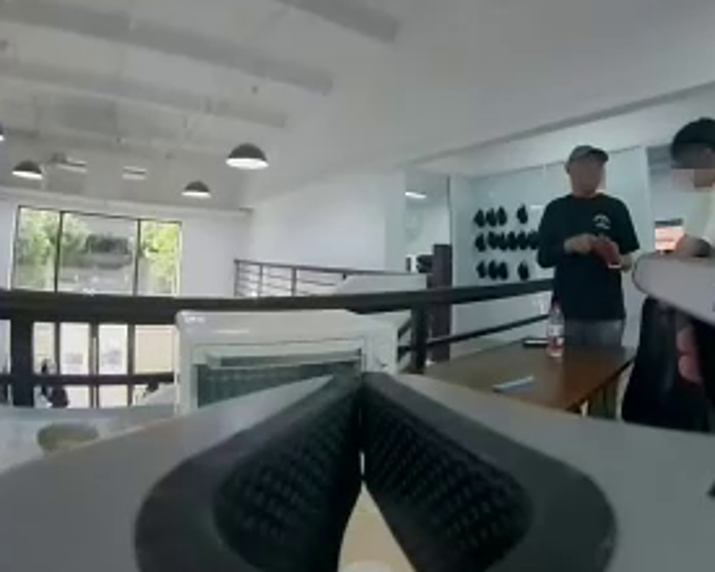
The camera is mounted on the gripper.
point x=126, y=97 distance from point x=469, y=81 (m): 4.57
farther of point x=448, y=42 and point x=367, y=258: point x=367, y=258
point x=401, y=154 vs point x=469, y=81 nearer: point x=469, y=81
more distant of point x=126, y=97 / point x=451, y=61: point x=126, y=97
depth at point x=50, y=3 (m): 2.83
spatial distance point x=401, y=154 to point x=448, y=42 (m): 1.24
